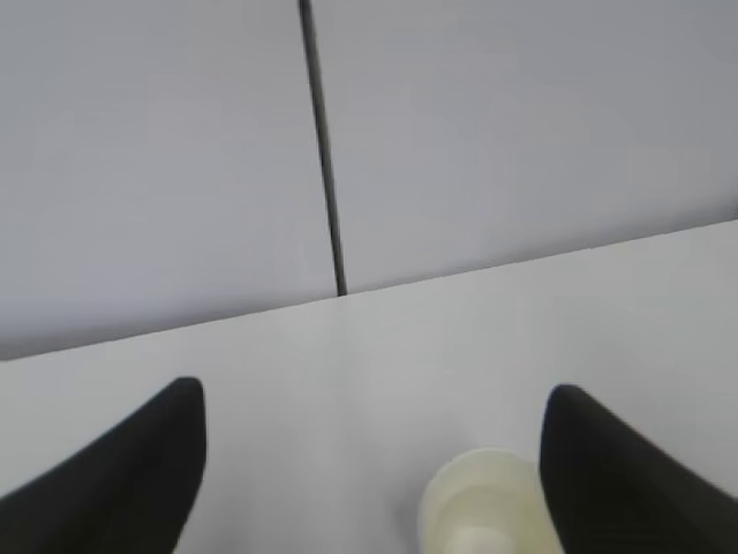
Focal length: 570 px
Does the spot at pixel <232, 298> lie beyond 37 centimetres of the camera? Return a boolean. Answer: true
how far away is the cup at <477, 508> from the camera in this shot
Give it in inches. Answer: approximately 12.0 inches
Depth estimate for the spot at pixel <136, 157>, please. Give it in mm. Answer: approximately 373 millimetres
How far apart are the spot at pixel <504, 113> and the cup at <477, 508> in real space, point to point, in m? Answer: approximately 0.261 metres
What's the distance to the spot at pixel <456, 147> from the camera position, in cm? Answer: approximately 41.6 centimetres
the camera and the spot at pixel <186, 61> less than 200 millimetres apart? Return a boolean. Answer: false
